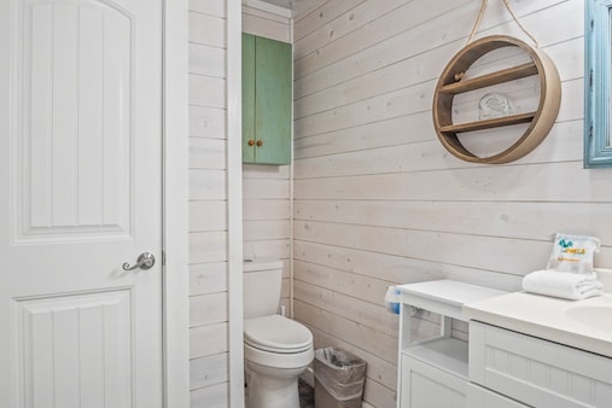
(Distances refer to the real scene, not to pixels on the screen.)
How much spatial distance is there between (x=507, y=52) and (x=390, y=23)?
703 millimetres

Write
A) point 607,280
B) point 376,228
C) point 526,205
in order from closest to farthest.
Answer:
point 607,280
point 526,205
point 376,228

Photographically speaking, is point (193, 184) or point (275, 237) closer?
point (193, 184)

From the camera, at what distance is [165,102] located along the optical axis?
1.85m

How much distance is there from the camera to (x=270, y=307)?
8.94ft

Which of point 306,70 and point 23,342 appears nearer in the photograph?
point 23,342

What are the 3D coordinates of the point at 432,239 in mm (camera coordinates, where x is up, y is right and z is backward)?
(-161, 572, -2030)

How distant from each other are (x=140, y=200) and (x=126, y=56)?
1.88 feet

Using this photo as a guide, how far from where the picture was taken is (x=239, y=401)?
204cm

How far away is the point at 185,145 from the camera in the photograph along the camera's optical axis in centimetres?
189

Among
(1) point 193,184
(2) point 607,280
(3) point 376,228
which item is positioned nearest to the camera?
(2) point 607,280

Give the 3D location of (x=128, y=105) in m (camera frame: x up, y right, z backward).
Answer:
(0.39, -0.70, -1.80)

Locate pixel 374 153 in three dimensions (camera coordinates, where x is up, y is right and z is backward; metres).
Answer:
(0.26, 0.36, -2.35)

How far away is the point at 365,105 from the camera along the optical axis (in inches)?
95.1

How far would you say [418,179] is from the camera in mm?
2107

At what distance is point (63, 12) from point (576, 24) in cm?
181

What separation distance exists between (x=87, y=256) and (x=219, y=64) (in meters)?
0.98

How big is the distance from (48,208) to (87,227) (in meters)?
0.15

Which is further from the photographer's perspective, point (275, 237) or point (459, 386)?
point (275, 237)

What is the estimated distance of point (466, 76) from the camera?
1.88 metres

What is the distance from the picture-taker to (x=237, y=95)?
2.04 meters

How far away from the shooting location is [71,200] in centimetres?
170

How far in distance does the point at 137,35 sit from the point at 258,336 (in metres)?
1.51
